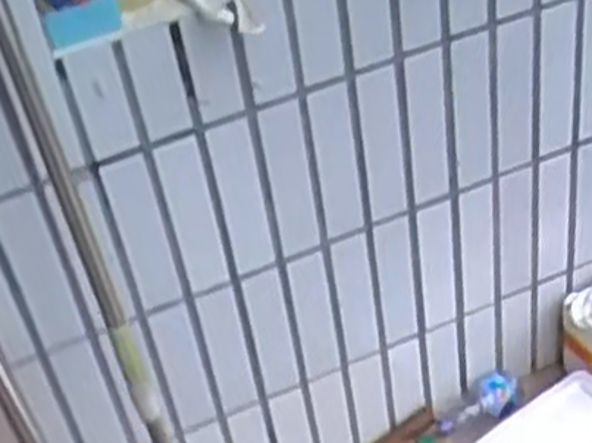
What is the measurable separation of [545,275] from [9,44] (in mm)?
881

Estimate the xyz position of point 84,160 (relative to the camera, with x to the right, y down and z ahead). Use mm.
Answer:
(-246, -70, 1219)

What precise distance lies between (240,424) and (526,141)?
59.2 centimetres

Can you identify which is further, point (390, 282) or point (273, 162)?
point (390, 282)

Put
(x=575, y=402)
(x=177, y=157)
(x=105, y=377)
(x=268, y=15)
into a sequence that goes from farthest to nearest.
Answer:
(x=575, y=402) → (x=105, y=377) → (x=177, y=157) → (x=268, y=15)

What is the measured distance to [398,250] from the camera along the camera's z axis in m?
1.476

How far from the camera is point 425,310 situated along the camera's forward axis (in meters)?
1.560

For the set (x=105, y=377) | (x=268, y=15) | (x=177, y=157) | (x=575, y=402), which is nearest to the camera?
(x=268, y=15)

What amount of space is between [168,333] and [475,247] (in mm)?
462

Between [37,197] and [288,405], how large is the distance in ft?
1.843

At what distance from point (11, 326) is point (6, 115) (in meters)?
0.289

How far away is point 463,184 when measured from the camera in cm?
143.2

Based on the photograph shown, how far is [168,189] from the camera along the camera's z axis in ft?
4.265

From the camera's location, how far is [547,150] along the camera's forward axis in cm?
143.2

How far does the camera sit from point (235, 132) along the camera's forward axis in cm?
128.2

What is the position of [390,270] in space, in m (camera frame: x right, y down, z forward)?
(0.135, 0.071, 1.499)

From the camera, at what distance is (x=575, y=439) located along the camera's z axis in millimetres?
1547

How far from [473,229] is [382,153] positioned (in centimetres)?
21.3

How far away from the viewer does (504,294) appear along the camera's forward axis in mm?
1597

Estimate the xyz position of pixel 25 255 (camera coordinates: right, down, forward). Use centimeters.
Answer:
(-32.6, 4.2, 125.9)

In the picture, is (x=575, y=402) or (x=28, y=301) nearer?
(x=28, y=301)

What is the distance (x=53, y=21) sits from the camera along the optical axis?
3.724 feet

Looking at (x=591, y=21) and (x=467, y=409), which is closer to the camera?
(x=591, y=21)
